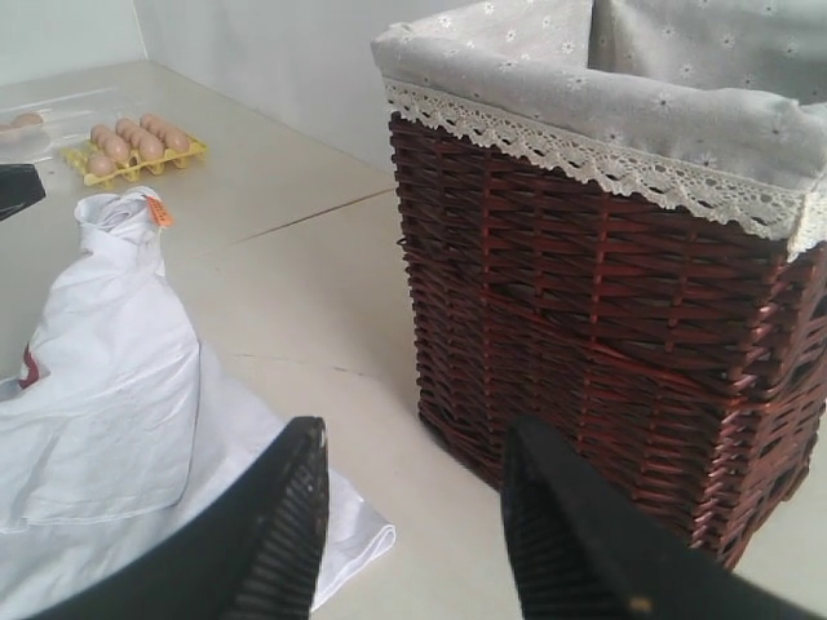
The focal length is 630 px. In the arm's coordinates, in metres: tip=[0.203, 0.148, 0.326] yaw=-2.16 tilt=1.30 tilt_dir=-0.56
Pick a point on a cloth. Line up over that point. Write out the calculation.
Cloth: at (688, 103)
Where the gripper would land: below the image
Gap right in the image: about 0.120 m
Gap up in the image: about 0.196 m
Image right, in the arm's axes = (cos(yaw), sin(yaw)) = (cos(-2.16), sin(-2.16)) = (-0.556, -0.831)
Image up, in the arm's axes = (-sin(yaw), cos(yaw)) = (0.831, -0.556)
Move = gap right * image right + gap up * image up = 0.120 * (-0.556, -0.831) + 0.196 * (0.831, -0.556) = (0.096, -0.209) m
Goal = tip + move = (0.203, 0.148) + (0.096, -0.209) = (0.299, -0.061) m
Distance to move = sqrt(0.096^2 + (-0.209)^2) = 0.230 m
Lined up before the move (within 0.02 m)? 0.230 >= 0.02, so no
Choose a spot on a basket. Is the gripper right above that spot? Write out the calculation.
Basket: at (584, 302)
Where the gripper would land: below the image
Gap right in the image: about 0.092 m
Gap up in the image: about 0.223 m
Image right, in the arm's axes = (cos(yaw), sin(yaw)) = (cos(-2.16), sin(-2.16)) = (-0.556, -0.831)
Image up, in the arm's axes = (-sin(yaw), cos(yaw)) = (0.831, -0.556)
Move = gap right * image right + gap up * image up = 0.092 * (-0.556, -0.831) + 0.223 * (0.831, -0.556) = (0.134, -0.200) m
Goal = tip + move = (0.203, 0.148) + (0.134, -0.200) = (0.337, -0.052) m
Distance to move = sqrt(0.134^2 + (-0.200)^2) = 0.241 m
Lined up (within 0.02 m)? 0.241 >= 0.02, so no
